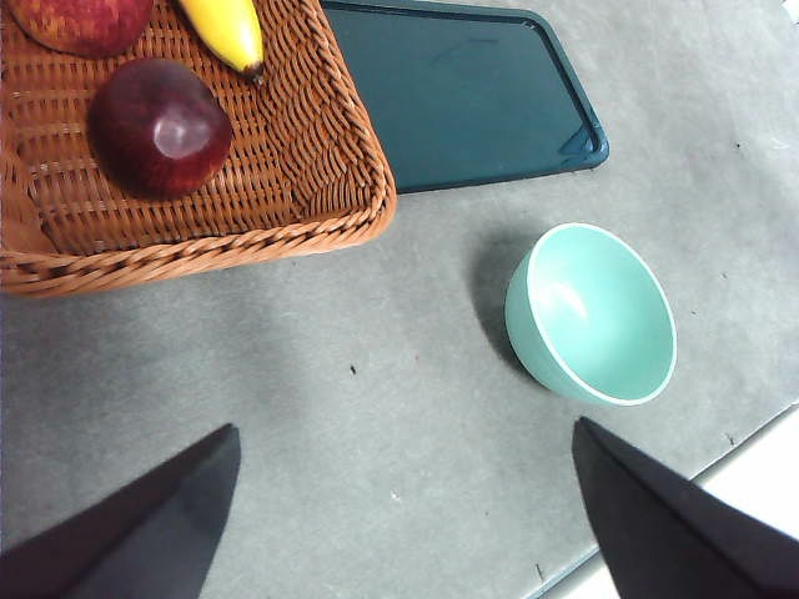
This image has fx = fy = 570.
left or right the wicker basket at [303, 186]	Left
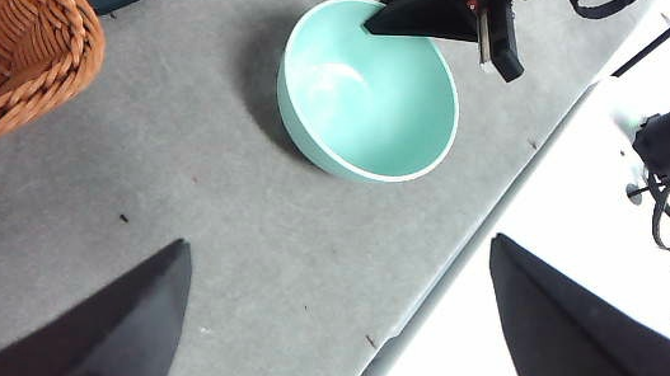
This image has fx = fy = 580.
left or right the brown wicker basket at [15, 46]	Left
